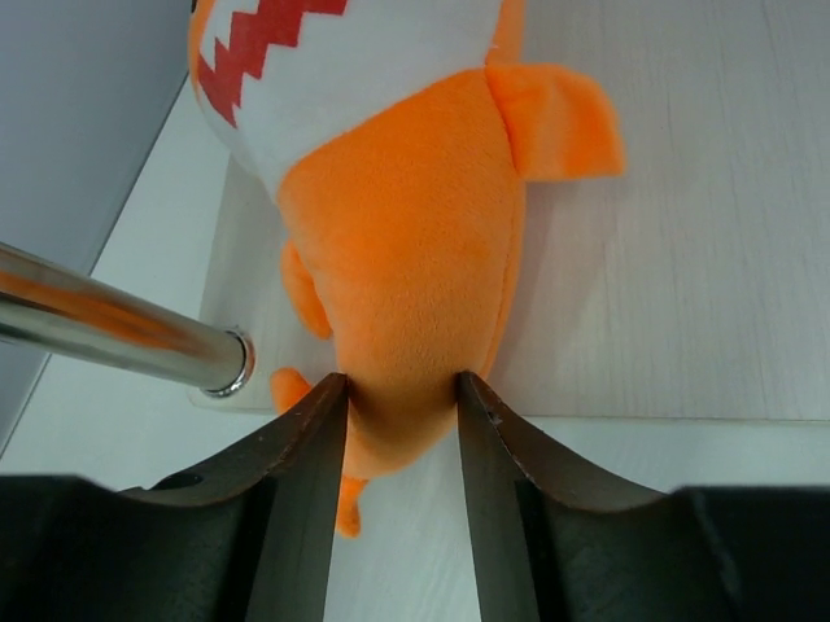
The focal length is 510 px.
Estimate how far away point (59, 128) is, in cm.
38.0
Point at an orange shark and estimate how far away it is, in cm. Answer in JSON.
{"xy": [403, 246], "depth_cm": 13.0}
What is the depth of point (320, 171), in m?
0.13
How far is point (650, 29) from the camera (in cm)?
19.3
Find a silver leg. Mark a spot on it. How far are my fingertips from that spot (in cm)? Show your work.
Where the fingertips would meet: at (402, 384), depth ≈ 14.9 cm
Silver leg: at (123, 331), depth ≈ 15.8 cm
Ahead = object depth − fingertip depth = 15.8 − 14.9 = 0.9 cm
Right of the fingertips ≈ -8.7 cm
Down from the fingertips ≈ -1.5 cm
Distance = √(ahead² + right² + down²) = √(0.9² + (-8.7)² + (-1.5)²) = 8.9 cm
